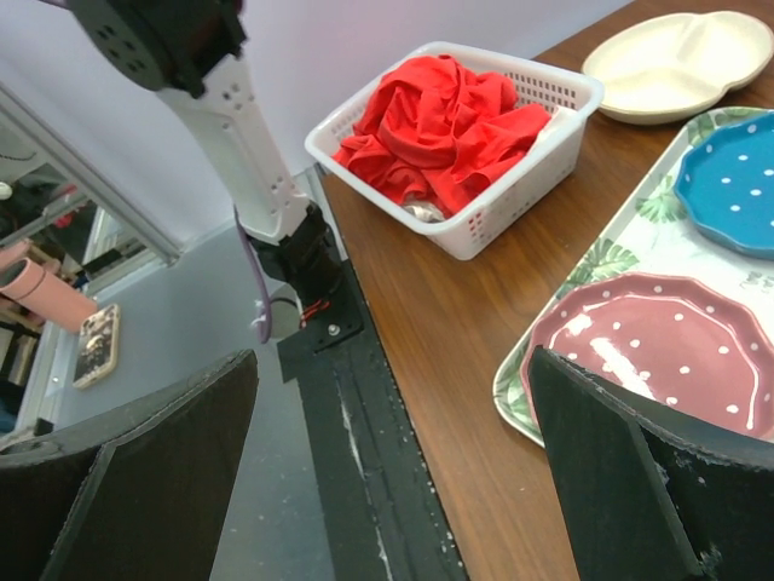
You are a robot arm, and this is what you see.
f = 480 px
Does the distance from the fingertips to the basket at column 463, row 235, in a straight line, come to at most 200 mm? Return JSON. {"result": false}
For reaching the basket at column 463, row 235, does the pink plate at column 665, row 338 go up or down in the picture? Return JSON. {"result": "up"}
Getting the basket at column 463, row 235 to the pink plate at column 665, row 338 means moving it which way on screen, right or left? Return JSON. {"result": "right"}
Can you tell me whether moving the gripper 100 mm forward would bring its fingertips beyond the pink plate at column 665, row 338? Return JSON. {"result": false}
